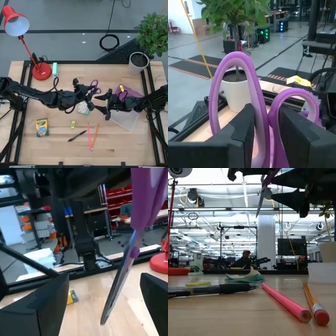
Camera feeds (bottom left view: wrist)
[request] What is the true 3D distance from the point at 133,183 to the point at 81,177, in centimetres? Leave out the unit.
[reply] 3.5
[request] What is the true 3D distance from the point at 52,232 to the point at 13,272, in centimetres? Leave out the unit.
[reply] 127.0
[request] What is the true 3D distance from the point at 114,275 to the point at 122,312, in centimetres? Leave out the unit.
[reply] 20.3
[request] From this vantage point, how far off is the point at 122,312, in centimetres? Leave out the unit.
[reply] 37.2
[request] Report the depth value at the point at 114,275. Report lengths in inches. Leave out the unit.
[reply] 22.2
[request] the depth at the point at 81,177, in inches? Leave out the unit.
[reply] 4.0
